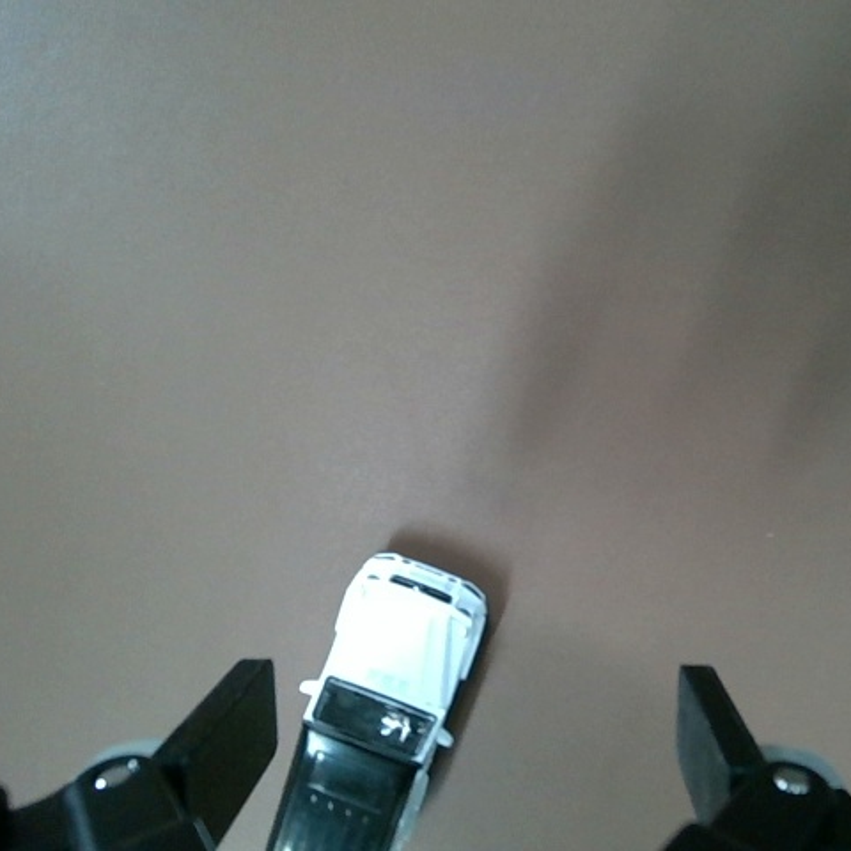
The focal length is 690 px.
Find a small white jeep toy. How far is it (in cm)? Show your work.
Pixel: (410, 619)
Endpoints: (307, 694), (449, 735)
Size in the image = √((449 − 307)² + (735 − 694)²) = 148 px
Physical size ≈ 5.3 cm
Distance = focal length × physical size ÷ size in the image = 690 × 5.3 ÷ 148 = 24.7 cm
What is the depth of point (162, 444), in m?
0.28
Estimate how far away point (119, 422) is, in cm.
27.8
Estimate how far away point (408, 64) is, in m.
0.24
